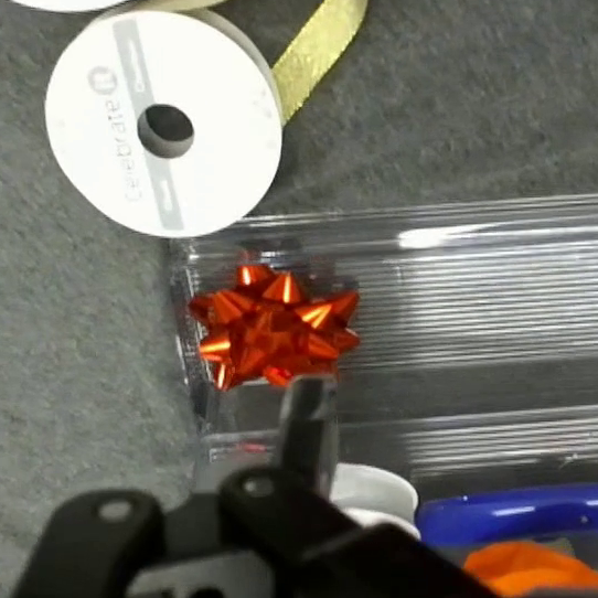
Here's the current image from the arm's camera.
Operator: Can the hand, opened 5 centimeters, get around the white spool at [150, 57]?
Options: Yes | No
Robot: No
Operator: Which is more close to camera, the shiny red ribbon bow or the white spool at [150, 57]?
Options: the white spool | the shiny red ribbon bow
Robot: the white spool
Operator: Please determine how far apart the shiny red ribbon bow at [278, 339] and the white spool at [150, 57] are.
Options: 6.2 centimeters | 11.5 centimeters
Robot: 11.5 centimeters
